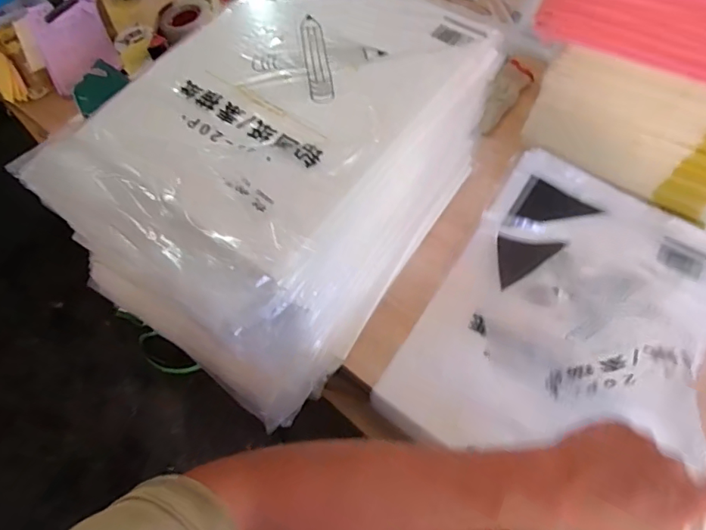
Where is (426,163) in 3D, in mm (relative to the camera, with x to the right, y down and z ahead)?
(87, -125, 617)

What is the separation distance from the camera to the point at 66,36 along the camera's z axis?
2.792ft

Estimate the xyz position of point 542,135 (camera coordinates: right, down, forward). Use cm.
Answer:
(29.8, -21.0, 82.6)

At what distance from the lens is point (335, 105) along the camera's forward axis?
1.764 ft

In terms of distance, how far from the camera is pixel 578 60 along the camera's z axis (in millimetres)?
691

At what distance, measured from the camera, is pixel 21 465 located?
4.471ft

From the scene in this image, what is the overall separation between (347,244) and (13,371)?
129.2 centimetres

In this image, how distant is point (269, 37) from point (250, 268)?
31.8 centimetres

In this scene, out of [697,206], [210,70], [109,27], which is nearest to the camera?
[210,70]

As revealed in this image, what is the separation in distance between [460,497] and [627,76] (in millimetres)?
584

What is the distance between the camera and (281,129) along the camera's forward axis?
1.712 ft

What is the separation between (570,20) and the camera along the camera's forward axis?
65.7cm

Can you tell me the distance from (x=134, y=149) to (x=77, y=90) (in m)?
0.437

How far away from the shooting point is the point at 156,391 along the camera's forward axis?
1.455 metres

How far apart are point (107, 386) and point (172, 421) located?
7.97 inches

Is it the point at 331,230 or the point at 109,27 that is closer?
the point at 331,230

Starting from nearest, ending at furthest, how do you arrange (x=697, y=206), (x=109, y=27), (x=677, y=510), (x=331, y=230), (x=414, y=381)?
(x=677, y=510), (x=331, y=230), (x=414, y=381), (x=697, y=206), (x=109, y=27)

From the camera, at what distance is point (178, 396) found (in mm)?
1466

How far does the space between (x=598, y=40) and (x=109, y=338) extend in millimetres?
1348

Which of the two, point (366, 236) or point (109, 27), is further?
point (109, 27)

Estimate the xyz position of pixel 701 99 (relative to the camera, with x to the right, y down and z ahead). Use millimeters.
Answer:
(435, -212, 666)

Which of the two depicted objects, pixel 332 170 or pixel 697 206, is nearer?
pixel 332 170

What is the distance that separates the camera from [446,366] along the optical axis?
72.6 centimetres
